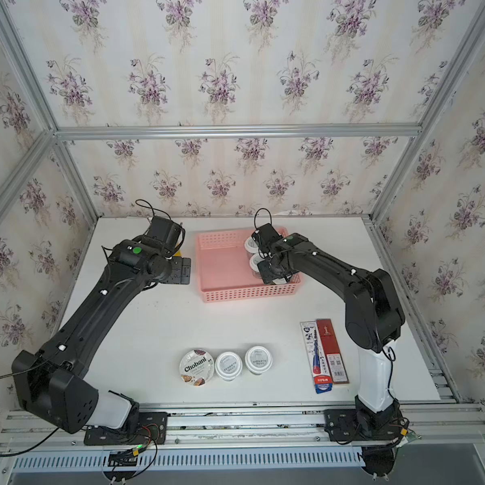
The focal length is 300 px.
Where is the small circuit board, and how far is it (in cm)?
(127, 457), 72.2 cm
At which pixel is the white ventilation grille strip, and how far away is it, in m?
(312, 460), 0.712 m
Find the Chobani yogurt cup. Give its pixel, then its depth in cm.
(197, 367), 79.7 cm
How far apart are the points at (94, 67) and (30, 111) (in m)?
0.234
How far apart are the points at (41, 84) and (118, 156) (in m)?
0.287
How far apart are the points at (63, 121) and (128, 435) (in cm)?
91.3
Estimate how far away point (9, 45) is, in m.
0.755
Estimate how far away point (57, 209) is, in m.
1.022
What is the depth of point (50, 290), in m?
0.966
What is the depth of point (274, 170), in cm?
111.5
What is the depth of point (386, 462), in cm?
72.3
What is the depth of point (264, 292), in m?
0.959
